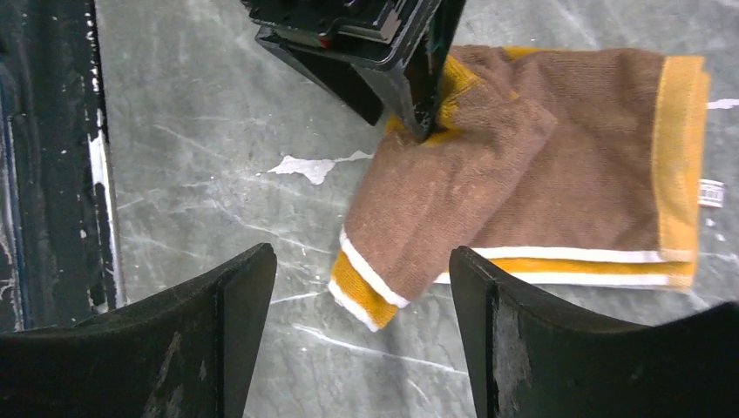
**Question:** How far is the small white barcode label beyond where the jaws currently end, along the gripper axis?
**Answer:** about 7.3 cm

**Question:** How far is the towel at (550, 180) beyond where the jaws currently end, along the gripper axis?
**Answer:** about 6.6 cm

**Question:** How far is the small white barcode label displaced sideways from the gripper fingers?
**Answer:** 20.7 cm right

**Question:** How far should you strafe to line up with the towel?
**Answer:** 10.3 cm right

